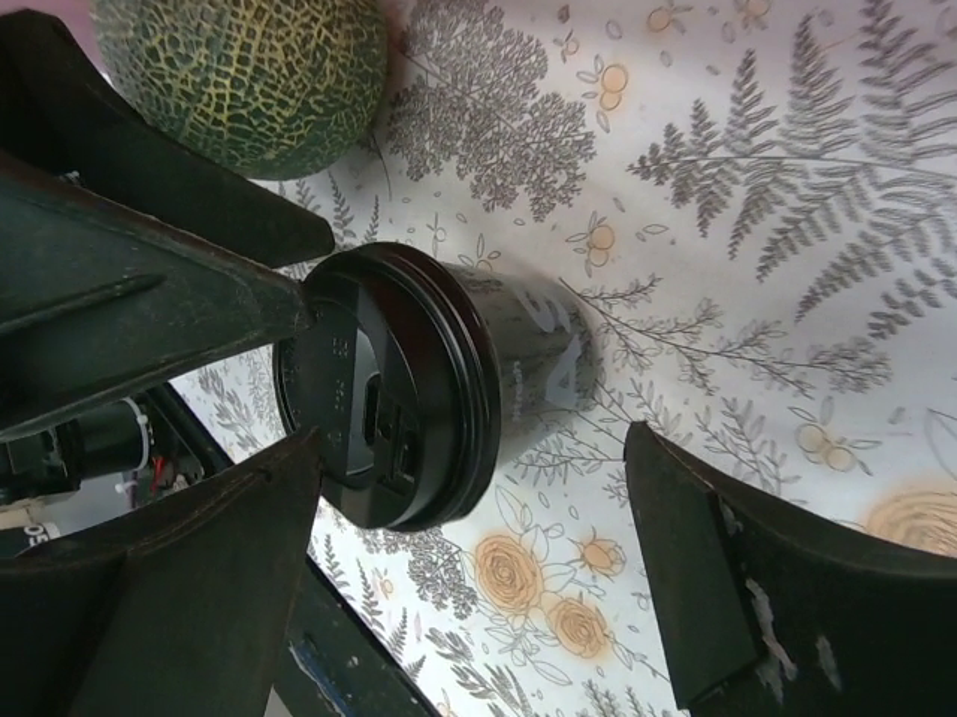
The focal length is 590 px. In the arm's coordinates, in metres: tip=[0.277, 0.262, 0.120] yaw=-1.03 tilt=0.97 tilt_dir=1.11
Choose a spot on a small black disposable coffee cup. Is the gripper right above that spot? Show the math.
Small black disposable coffee cup: pixel (434, 369)
Where the gripper would land: (495, 434)
Offset right in the picture ≈ -0.013 m
Offset up in the picture ≈ 0.017 m
Picture right, in the arm's axes = (cos(yaw), sin(yaw)) = (cos(-1.03), sin(-1.03)) = (0.515, -0.857)
Picture up, in the arm's axes = (-sin(yaw), cos(yaw)) = (0.857, 0.515)
Move = offset right × picture right + offset up × picture up = -0.013 × (0.515, -0.857) + 0.017 × (0.857, 0.515) = (0.008, 0.020) m
New position = tip + move = (0.277, 0.262) + (0.008, 0.020) = (0.285, 0.282) m
Distance to move = √(0.008² + 0.020²) = 0.022 m
Lined up (within 0.02 m)? 0.022 ≥ 0.02, so no
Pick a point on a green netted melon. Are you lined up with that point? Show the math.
Green netted melon: pixel (266, 85)
Where the gripper would land: (495, 434)
Offset right in the picture ≈ -0.115 m
Offset up in the picture ≈ 0.118 m
Picture right, in the arm's axes = (cos(yaw), sin(yaw)) = (cos(-1.03), sin(-1.03)) = (0.515, -0.857)
Picture up, in the arm's axes = (-sin(yaw), cos(yaw)) = (0.857, 0.515)
Move = offset right × picture right + offset up × picture up = -0.115 × (0.515, -0.857) + 0.118 × (0.857, 0.515) = (0.042, 0.159) m
New position = tip + move = (0.277, 0.262) + (0.042, 0.159) = (0.319, 0.421) m
Distance to move = √(0.042² + 0.159²) = 0.164 m
Lined up (within 0.02 m)? 0.164 ≥ 0.02, so no
